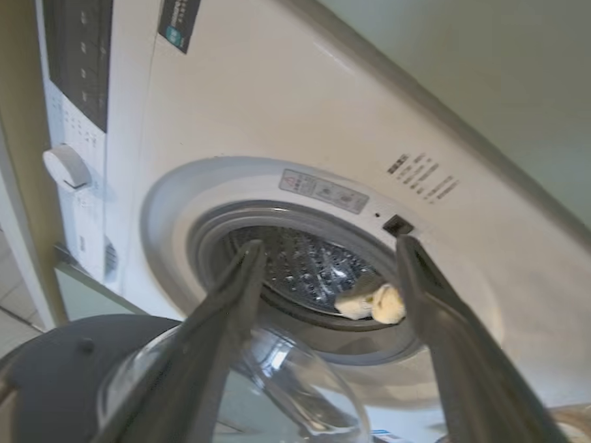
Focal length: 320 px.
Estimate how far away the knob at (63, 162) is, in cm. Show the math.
Physical size ≈ 4.9 cm
Edge pixels: (53, 147), (80, 189)
Size in the image = √((80 - 53)² + (189 - 147)²) = 50 px
Depth = focal length × physical size / size in the image = 320 × 4.9 / 50 = 31.4 cm
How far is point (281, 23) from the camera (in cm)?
18.7
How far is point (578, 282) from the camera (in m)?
0.260
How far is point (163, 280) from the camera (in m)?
0.486
